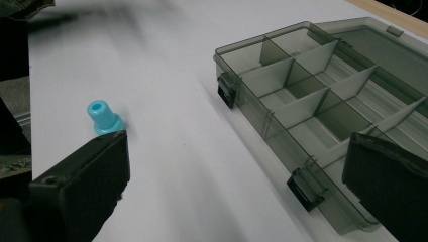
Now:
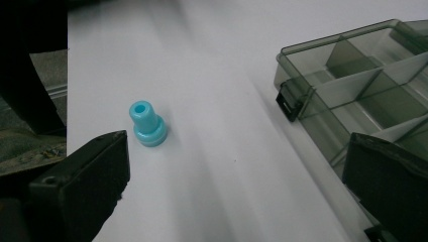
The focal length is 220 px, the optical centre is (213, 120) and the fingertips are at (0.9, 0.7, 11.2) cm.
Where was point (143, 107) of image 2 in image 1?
[99, 105]
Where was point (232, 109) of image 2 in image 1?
[182, 104]
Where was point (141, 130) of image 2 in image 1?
[101, 126]
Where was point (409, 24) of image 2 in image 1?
[317, 25]
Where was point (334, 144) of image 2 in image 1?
[260, 119]
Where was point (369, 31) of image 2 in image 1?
[288, 32]
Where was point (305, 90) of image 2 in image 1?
[234, 79]
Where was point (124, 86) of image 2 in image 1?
[85, 93]
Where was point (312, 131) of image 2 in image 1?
[248, 114]
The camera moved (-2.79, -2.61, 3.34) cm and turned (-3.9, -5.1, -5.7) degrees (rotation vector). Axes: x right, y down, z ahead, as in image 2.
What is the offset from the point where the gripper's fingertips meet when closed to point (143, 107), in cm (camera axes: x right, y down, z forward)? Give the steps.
Same point in image 1: (99, 105)
Lens distortion: small
With the camera's turn undone = (99, 105) rotated by (3.9, 5.1, 5.7) degrees = (125, 81)
Shift in y = 81 - 107 = -26 px
Pixels from centre = 81 - 120 = -39 px
Depth = (focal length * move down - pixels from centre * move ahead) / shift = (220 * (-2.61) - (-39) * 3.34) / (-26) = (-574.2 - (-130.26)) / (-26) = -443.94 / (-26) = 17.1 cm
Right of the camera = (x - centre x) * depth / focal length = (143 - 213) * 17.1 / 220 = -5.4 cm
Down from the camera = (y - centre y) * depth / focal length = (107 - 120) * 17.1 / 220 = -1.0 cm
Offset = (right, down, depth) - fingertips = (-5.4, -1.0, 17.1) - (0.9, 0.7, 11.2) = (-6.3, -1.7, 5.9) cm
If I closed now, would that point be between the fingertips? no
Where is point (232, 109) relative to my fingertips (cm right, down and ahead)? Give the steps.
Same point in image 1: (182, 104)
Lens distortion: small
With the camera's turn undone = (182, 104) rotated by (3.9, 5.1, 5.7) degrees = (204, 87)
Shift in x = 204 - 232 = -28 px
Pixels from centre = 204 - 213 = -9 px
Depth = (focal length * move right - pixels from centre * move ahead) / shift = (220 * (-2.79) - (-9) * 3.34) / (-28) = (-613.8 - (-30.06)) / (-28) = -583.74 / (-28) = 20.8 cm
Right of the camera = (x - centre x) * depth / focal length = (232 - 213) * 20.8 / 220 = 1.8 cm
Down from the camera = (y - centre y) * depth / focal length = (109 - 120) * 20.8 / 220 = -1.0 cm
Offset = (right, down, depth) - fingertips = (1.8, -1.0, 20.8) - (0.9, 0.7, 11.2) = (0.9, -1.7, 9.6) cm
If I closed now, would that point be between the fingertips? no
